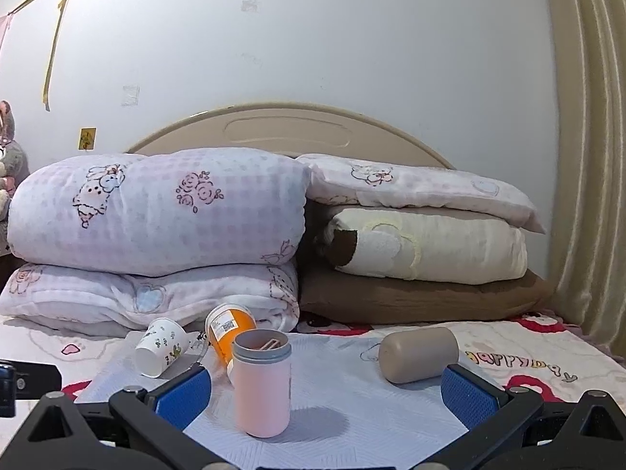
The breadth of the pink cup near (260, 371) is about 61 mm.
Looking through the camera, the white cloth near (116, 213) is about 548 mm away.
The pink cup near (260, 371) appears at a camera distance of 344 mm.
